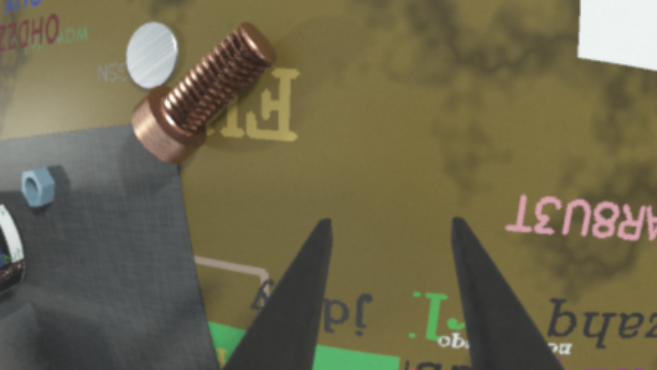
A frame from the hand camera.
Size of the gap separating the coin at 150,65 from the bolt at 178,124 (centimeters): 0.7 cm
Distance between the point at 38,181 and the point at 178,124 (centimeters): 9.3 cm
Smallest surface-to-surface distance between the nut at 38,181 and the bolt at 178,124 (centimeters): 7.6 cm
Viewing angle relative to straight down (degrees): 21 degrees
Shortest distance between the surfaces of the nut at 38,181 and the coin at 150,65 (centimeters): 7.0 cm
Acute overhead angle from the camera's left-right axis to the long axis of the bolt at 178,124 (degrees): 37 degrees
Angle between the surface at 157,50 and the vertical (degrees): 90 degrees
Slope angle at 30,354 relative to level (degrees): 90 degrees
